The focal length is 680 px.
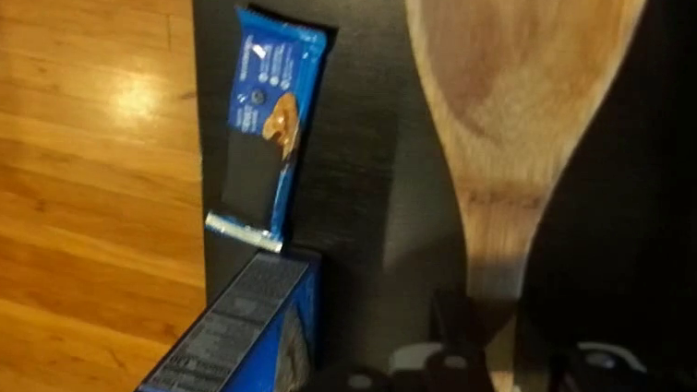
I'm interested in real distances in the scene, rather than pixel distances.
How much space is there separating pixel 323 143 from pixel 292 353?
4.85 inches

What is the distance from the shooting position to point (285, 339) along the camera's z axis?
0.374 meters

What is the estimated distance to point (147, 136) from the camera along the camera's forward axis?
1265 mm

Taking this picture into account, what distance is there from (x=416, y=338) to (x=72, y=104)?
105.5cm

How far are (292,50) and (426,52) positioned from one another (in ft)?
0.714

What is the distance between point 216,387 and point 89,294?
129.8 centimetres

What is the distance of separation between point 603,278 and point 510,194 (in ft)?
0.809

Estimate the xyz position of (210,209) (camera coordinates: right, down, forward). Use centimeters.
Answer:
(-8.4, 0.9, 41.7)

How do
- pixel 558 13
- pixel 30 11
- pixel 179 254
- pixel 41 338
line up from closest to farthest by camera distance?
pixel 558 13 < pixel 30 11 < pixel 179 254 < pixel 41 338

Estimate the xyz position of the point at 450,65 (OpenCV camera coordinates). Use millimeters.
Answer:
(21, -27, 144)

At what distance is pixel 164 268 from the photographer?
1.391 meters

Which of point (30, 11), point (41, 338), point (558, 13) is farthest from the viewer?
point (41, 338)

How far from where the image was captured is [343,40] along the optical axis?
14.00 inches

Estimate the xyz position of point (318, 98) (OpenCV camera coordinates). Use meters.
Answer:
(-0.016, -0.053, 0.373)

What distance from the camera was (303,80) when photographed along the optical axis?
1.182ft

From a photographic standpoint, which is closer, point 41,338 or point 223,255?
point 223,255

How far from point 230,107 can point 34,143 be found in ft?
3.662

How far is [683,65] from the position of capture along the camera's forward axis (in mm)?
313

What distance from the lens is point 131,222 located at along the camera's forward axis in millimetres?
1365

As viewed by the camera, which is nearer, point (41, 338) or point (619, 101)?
point (619, 101)

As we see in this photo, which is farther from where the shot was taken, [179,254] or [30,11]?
[179,254]

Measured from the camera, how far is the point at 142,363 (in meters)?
1.539

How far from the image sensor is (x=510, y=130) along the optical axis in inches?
5.78
